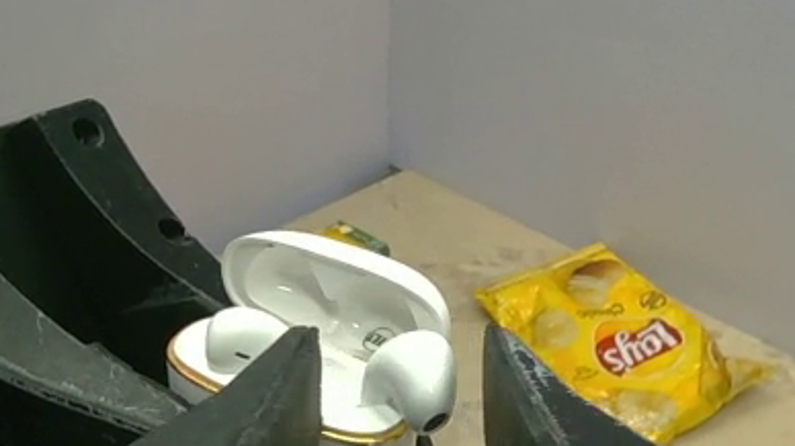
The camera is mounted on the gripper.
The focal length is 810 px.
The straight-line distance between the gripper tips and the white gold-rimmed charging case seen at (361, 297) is seventeen millimetres.
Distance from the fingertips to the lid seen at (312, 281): twenty-seven millimetres.
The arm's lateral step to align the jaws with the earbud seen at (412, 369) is three millimetres to the right.
